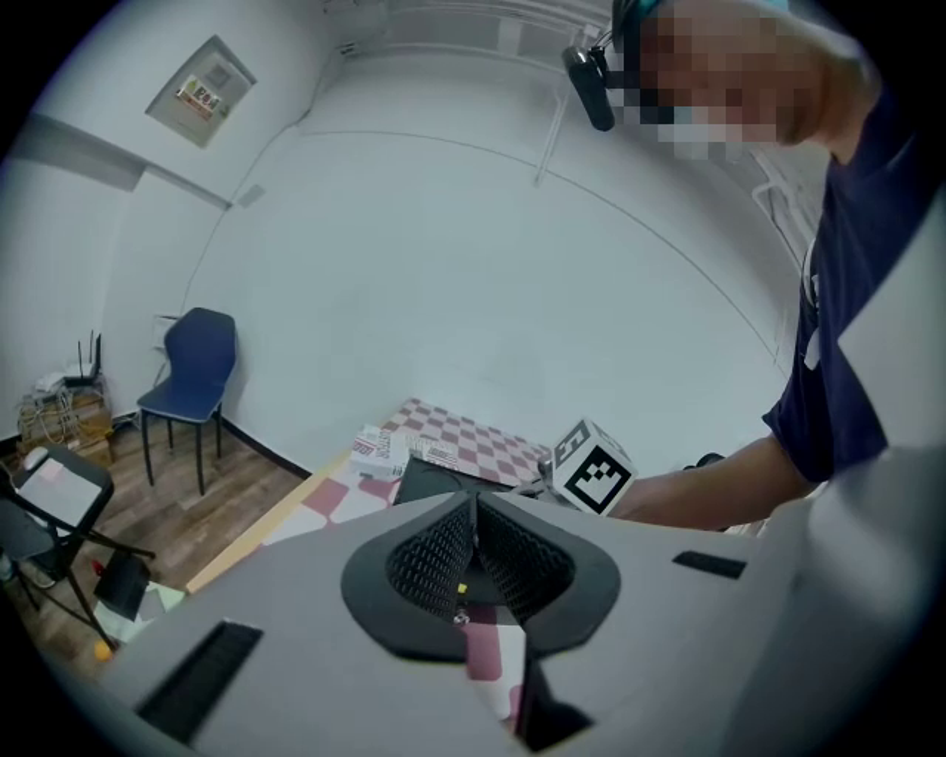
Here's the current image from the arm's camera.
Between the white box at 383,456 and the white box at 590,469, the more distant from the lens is the white box at 383,456.
